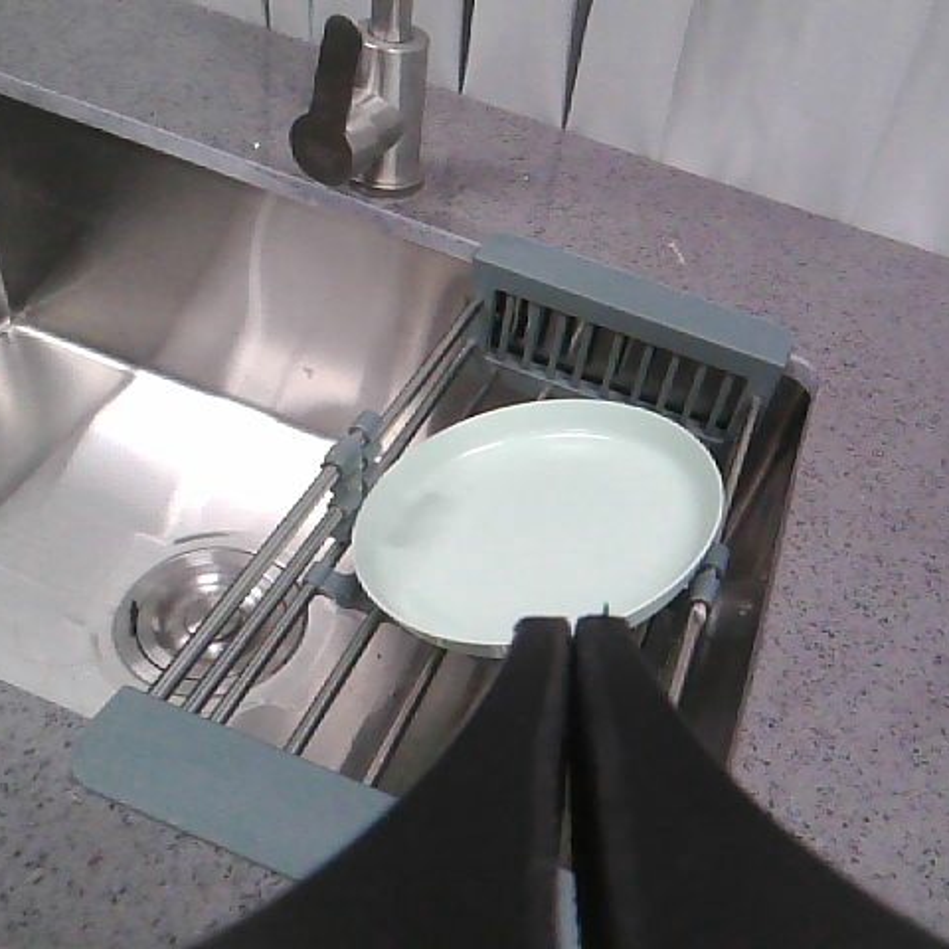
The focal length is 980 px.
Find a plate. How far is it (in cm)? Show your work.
Pixel: (570, 509)
Edge pixels: (357, 567), (720, 478)
Apparent span = sqrt((720 - 357)^2 + (567 - 478)^2) = 374 px
Physical span ≈ 17.7 cm
Depth = focal length * physical span / apparent span = 980 * 17.7 / 374 = 46.4 cm
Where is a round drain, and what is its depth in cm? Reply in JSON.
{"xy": [163, 611], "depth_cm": 59.9}
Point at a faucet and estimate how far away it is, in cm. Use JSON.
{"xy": [354, 137], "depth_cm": 53.7}
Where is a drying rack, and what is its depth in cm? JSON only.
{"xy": [558, 325], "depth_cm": 58.6}
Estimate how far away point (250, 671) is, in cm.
41.3
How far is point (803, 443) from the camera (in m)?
0.510
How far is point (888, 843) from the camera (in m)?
0.350
